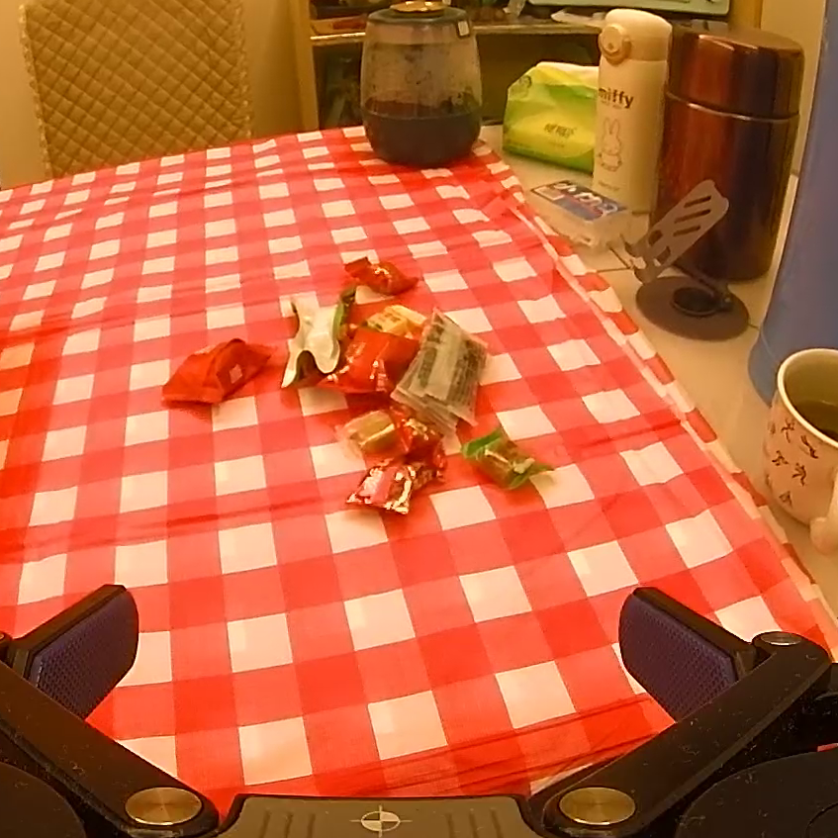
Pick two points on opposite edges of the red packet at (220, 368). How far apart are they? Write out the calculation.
Physical size: about 6.7 cm
Edge pixels: (167, 403), (255, 345)
Size in the image = sqrt((255 - 167)^2 + (403 - 345)^2) = 105 px
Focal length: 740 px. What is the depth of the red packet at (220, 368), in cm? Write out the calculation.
Distance = focal length * physical size / size in the image = 740 * 6.7 / 105 = 47.2 cm
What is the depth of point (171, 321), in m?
0.532
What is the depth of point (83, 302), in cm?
56.7
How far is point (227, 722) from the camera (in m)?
0.290
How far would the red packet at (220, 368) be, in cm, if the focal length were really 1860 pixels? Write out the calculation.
Distance = focal length * physical size / size in the image = 1860 * 6.7 / 105 = 118.7 cm
